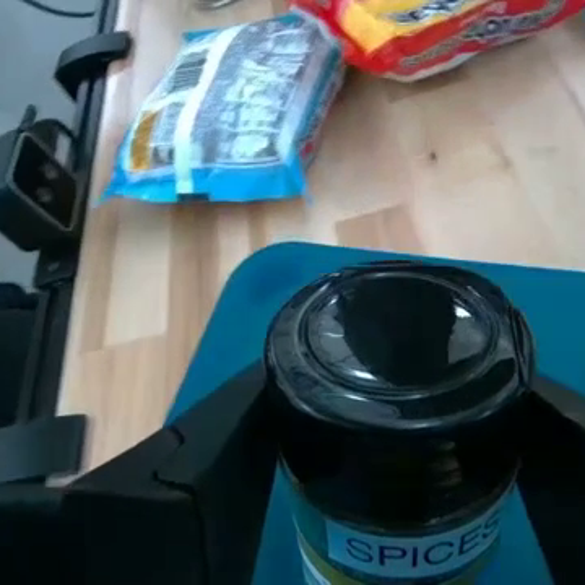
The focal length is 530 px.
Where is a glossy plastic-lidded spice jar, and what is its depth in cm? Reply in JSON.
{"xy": [392, 390], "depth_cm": 7.7}
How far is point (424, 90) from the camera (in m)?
0.295
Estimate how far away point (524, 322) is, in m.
0.090
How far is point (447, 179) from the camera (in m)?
0.259
